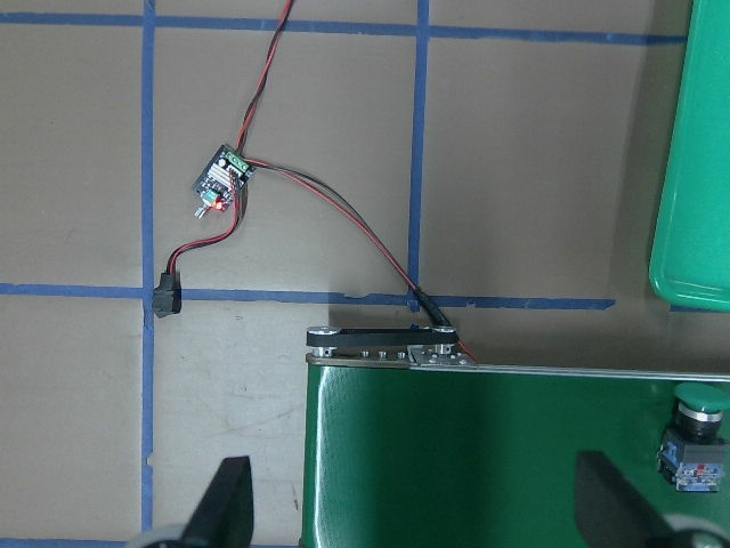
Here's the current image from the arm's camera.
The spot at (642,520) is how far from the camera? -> Approximately 11.0 centimeters.
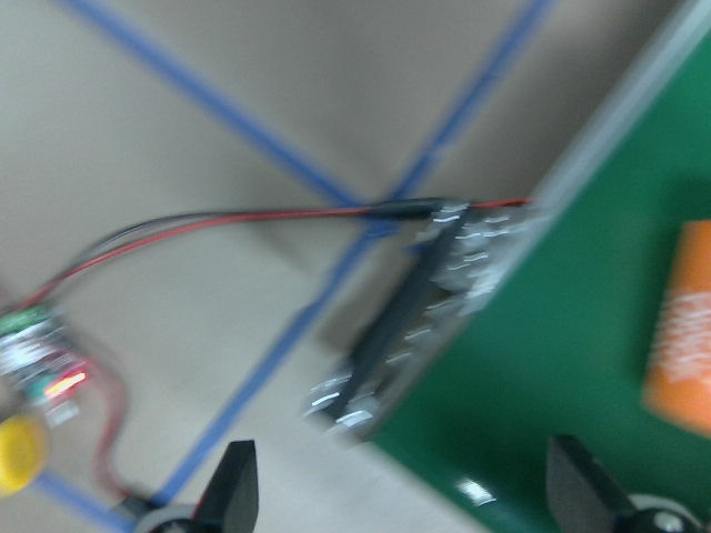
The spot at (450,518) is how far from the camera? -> Approximately 31.8 centimeters.
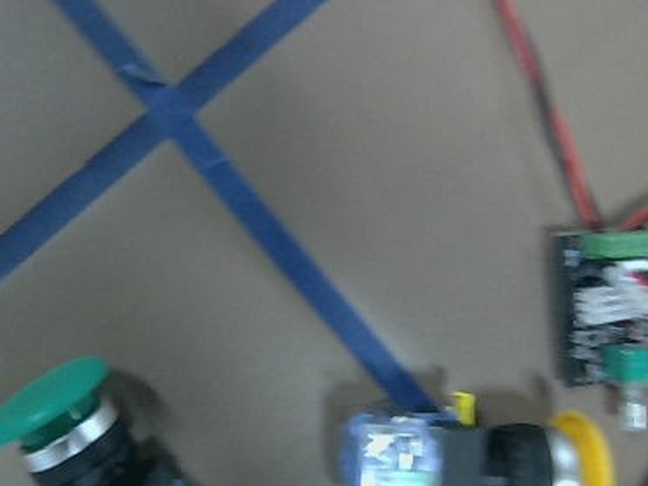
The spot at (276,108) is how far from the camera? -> Approximately 22.5 centimeters.
